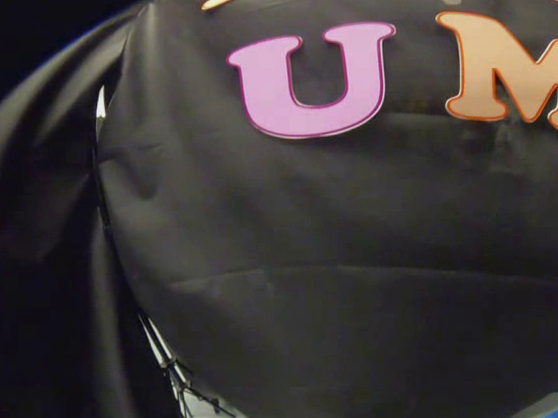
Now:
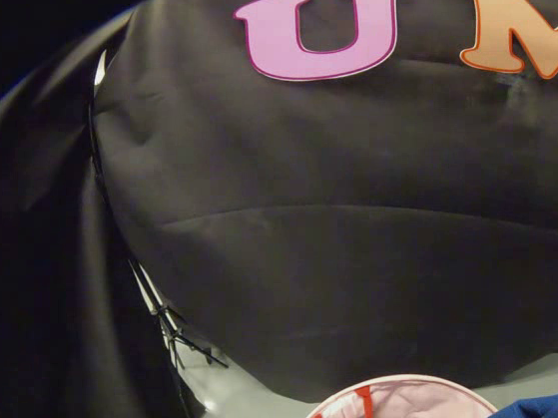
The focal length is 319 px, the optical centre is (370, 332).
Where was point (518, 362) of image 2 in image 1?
[518, 405]
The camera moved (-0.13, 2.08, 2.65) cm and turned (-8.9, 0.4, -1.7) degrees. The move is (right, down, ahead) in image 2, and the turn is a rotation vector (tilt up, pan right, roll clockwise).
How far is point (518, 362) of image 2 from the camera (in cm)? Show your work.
Same point in image 1: (518, 405)
Lens distortion: too large to triangulate
Depth ≈ 71.8 cm
